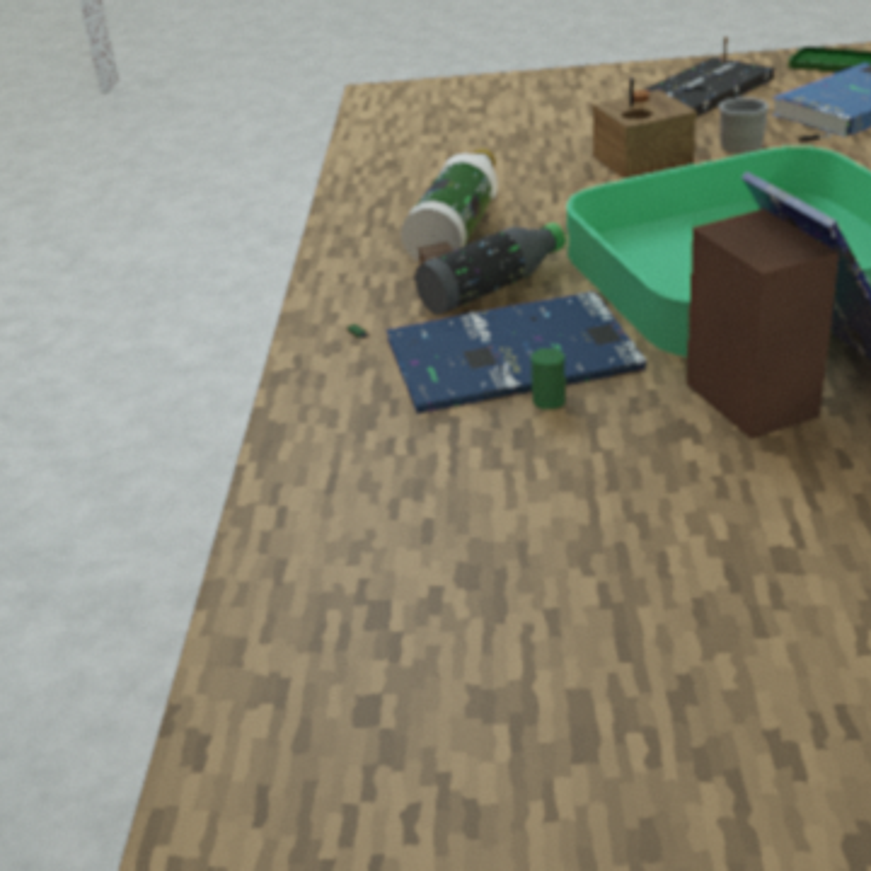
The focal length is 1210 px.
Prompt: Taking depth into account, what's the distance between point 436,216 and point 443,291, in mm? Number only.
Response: 125

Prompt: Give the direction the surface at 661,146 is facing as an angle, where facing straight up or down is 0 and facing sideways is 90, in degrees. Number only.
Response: 90

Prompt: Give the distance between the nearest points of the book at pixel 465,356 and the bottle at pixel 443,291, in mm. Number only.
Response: 11

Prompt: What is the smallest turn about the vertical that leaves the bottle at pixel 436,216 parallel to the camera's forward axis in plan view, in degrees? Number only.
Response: 20

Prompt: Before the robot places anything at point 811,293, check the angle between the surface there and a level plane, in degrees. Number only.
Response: 90

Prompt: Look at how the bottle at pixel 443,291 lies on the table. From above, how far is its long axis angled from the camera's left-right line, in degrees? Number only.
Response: 37

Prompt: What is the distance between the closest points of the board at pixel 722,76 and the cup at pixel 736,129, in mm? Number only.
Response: 84

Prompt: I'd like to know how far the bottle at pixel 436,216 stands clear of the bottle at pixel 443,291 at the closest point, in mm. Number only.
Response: 30

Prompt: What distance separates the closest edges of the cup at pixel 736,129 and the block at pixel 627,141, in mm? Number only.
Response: 49

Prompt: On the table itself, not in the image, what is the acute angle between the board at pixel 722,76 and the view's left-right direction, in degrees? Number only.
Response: 44

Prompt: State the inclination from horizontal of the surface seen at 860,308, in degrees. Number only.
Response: 59

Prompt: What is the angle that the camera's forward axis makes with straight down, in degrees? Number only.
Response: 56

